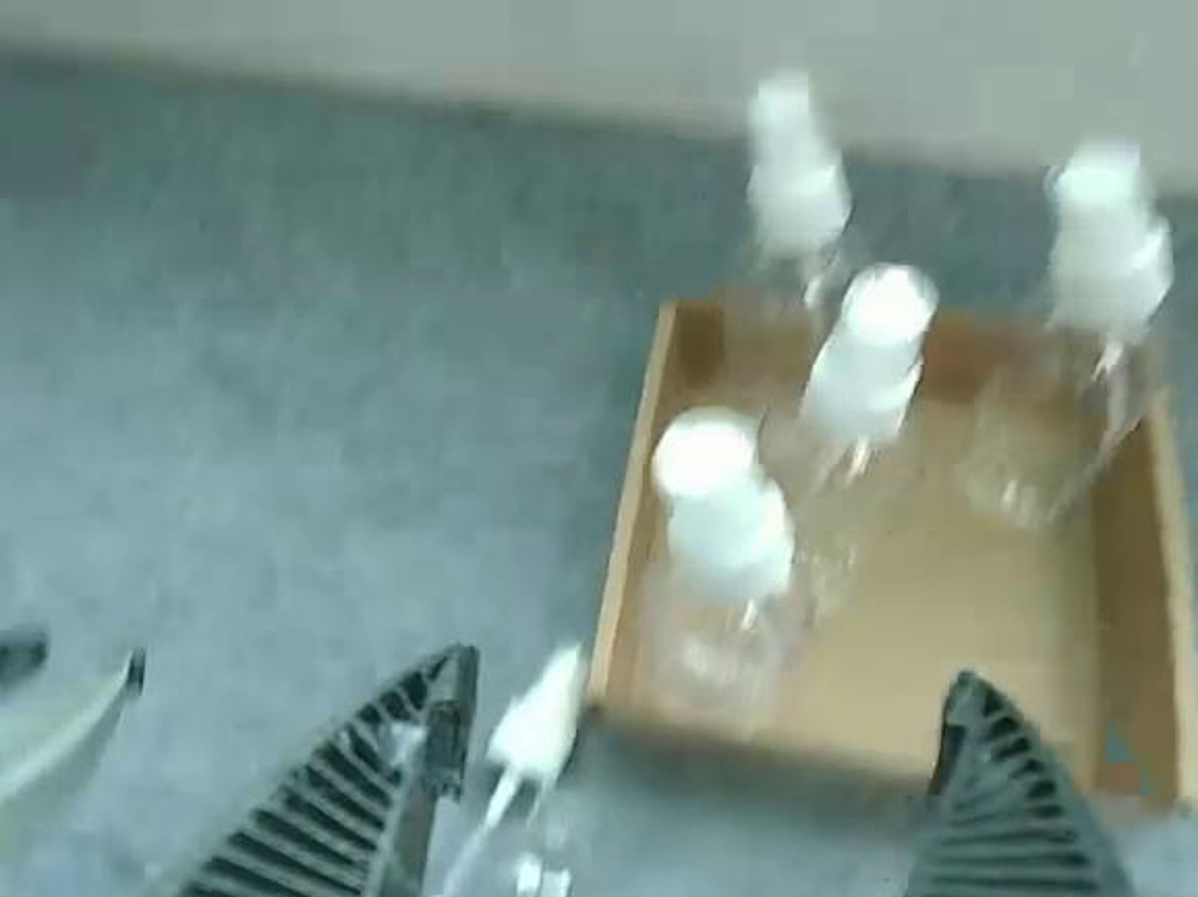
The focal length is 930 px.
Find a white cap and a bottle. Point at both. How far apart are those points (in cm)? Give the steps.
White cap: at (799, 195), depth ~ 23.1 cm
Bottle: at (1111, 259), depth ~ 20.8 cm
Offset across the image ~ 6.7 cm
Depth offset = 23.1 - 20.8 = 2.3 cm
Straight-line distance = sqrt(offset across the image**2 + depth offset**2) = sqrt(6.7**2 + 2.3**2) = 7.1 cm
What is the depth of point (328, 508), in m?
0.34
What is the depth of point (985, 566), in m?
0.30
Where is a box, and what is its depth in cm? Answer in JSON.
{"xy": [1070, 616], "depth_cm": 29.0}
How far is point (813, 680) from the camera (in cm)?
29.0
